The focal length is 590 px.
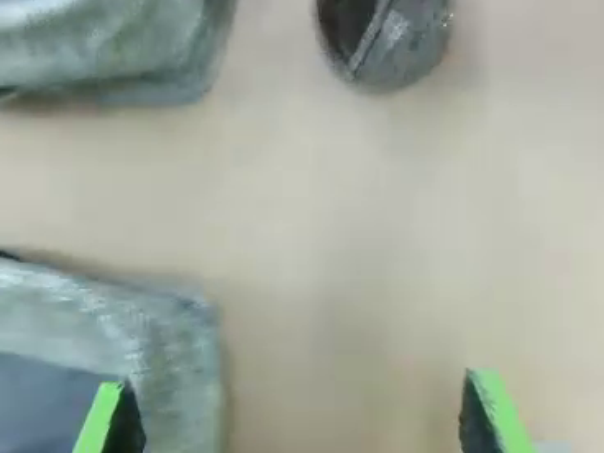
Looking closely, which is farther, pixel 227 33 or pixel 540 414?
pixel 227 33

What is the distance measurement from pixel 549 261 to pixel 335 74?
12.2cm

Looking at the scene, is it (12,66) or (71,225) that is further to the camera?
(71,225)

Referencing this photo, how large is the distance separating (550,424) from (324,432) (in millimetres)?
99

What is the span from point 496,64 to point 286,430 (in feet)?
0.600

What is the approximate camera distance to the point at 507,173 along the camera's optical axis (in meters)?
0.245

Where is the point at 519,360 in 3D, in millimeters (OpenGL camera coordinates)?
(92, -56, -238)

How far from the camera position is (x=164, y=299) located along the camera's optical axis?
23.6 cm

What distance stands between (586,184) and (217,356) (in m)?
0.175

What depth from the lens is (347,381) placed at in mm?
242

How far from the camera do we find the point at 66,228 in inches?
10.10

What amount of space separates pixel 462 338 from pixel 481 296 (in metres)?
0.020

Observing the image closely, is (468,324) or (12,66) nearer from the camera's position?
(12,66)

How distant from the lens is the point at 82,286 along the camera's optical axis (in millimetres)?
161

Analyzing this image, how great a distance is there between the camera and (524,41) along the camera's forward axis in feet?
0.817

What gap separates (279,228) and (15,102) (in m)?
0.145

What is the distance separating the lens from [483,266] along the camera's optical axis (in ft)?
0.796

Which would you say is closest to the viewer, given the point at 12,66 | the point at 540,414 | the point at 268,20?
the point at 12,66

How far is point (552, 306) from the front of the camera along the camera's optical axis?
23.9cm

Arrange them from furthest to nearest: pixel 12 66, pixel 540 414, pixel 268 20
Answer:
1. pixel 268 20
2. pixel 540 414
3. pixel 12 66

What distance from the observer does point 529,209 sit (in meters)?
0.243

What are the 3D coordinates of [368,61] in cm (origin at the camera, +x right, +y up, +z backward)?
(2.6, 6.3, -22.2)

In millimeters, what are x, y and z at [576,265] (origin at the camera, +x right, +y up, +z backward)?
(119, -16, -240)
